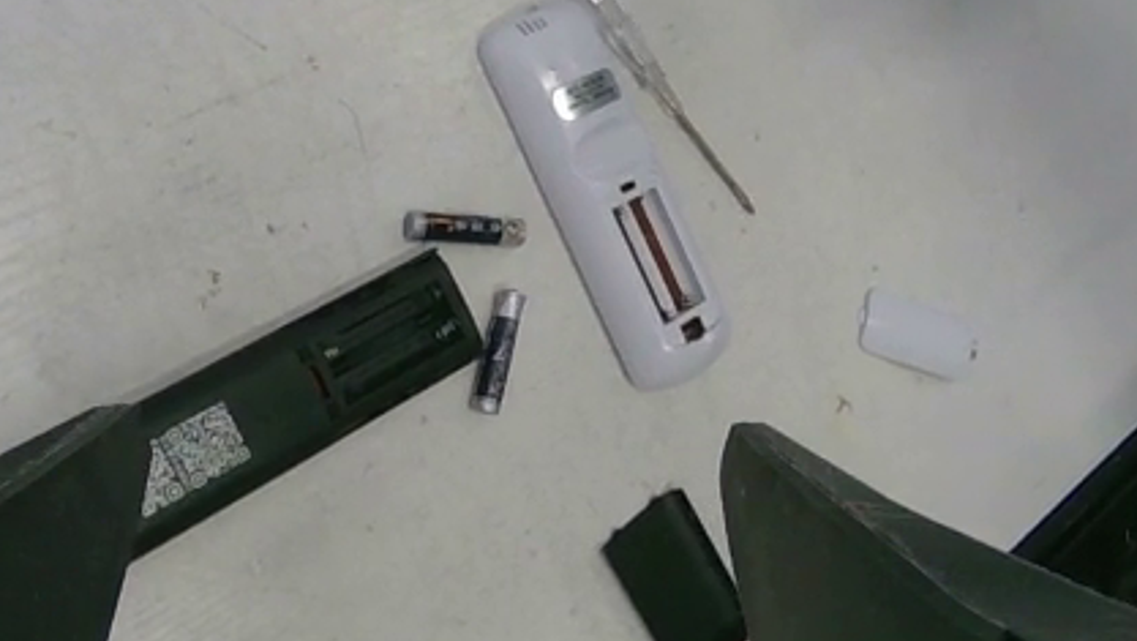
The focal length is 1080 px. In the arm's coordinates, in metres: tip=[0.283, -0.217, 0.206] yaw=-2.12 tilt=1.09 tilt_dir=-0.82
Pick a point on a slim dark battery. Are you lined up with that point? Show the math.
Slim dark battery: at (505, 317)
Spot straight below the gripper: (174, 448)
Offset right in the image ≈ 0.110 m
Offset up in the image ≈ 0.045 m
Image right, in the arm's axes = (cos(yaw), sin(yaw)) = (cos(-2.12), sin(-2.12)) = (-0.522, -0.853)
Image up, in the arm's axes = (-sin(yaw), cos(yaw)) = (0.853, -0.522)
Move = offset right × image right + offset up × image up = 0.110 × (-0.522, -0.853) + 0.045 × (0.853, -0.522) = (-0.019, -0.117) m
Goal = tip + move = (0.283, -0.217) + (-0.019, -0.117) = (0.264, -0.334) m
Distance to move = √((-0.019)² + (-0.117)²) = 0.119 m
Lined up (within 0.02 m)? 0.119 ≥ 0.02, so no
